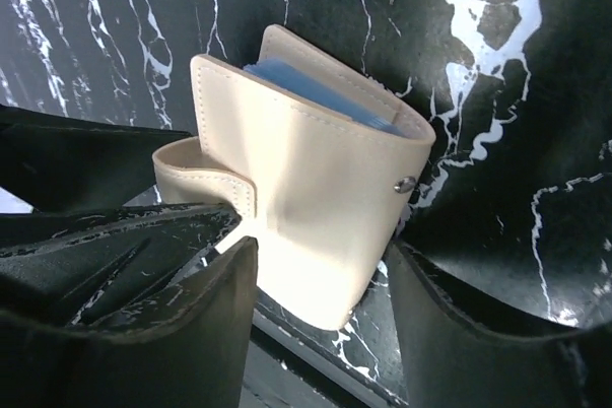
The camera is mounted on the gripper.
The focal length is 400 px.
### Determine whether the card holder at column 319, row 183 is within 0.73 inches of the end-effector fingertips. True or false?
False

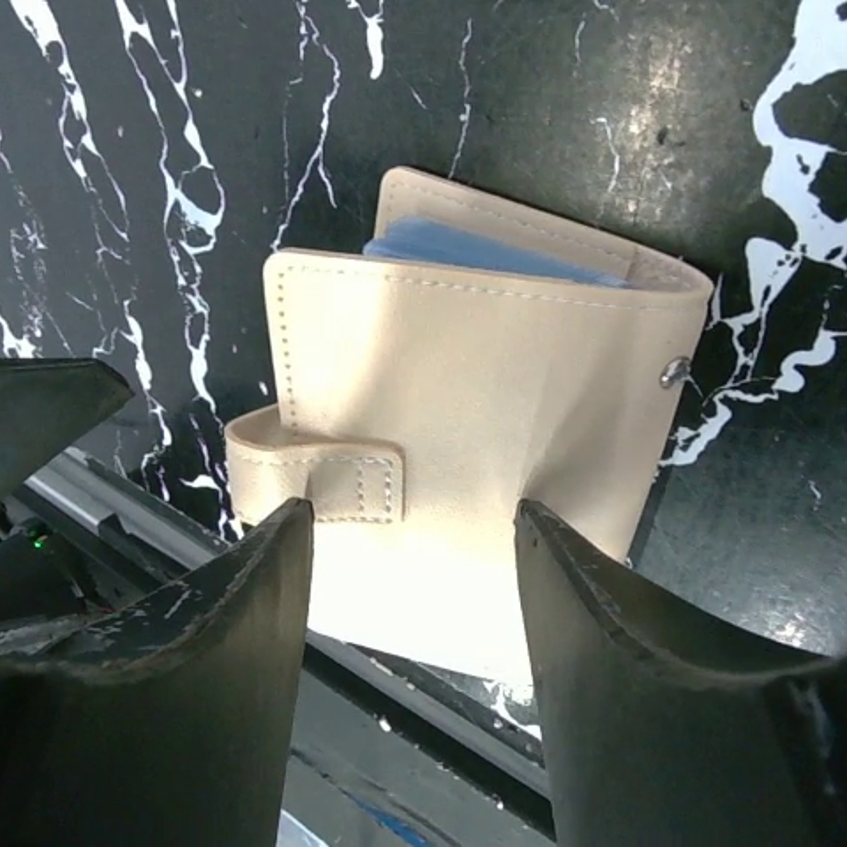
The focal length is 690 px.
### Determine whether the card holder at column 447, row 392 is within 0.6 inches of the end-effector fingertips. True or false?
False

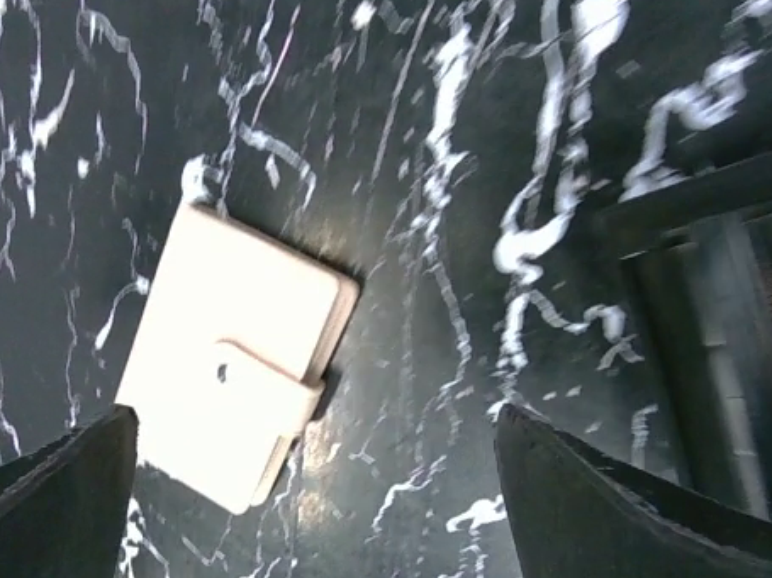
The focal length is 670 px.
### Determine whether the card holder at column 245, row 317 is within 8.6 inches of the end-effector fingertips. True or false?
True

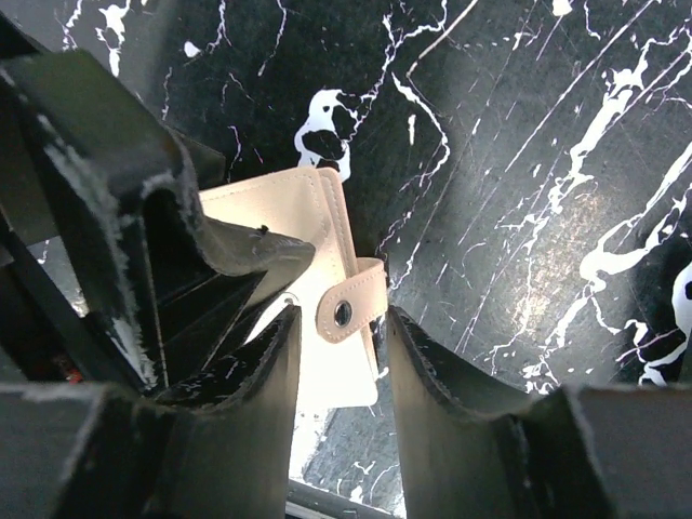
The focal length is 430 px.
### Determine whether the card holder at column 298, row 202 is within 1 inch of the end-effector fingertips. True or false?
False

